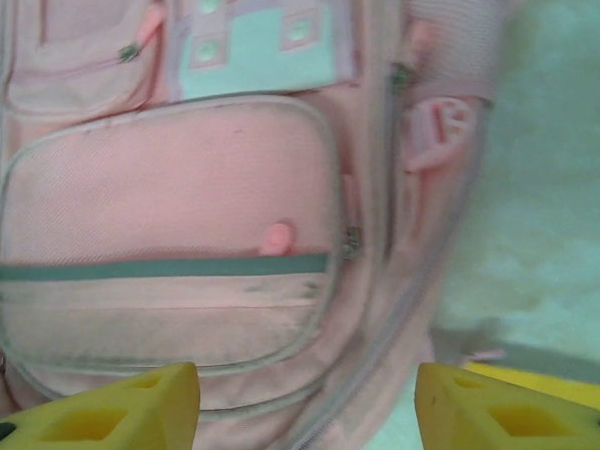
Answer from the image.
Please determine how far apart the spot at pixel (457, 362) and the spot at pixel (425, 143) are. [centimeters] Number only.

12.5

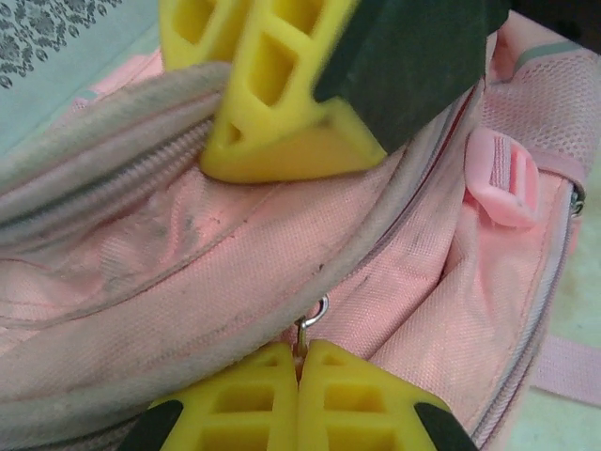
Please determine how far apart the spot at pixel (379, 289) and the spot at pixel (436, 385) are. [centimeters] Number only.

2.9

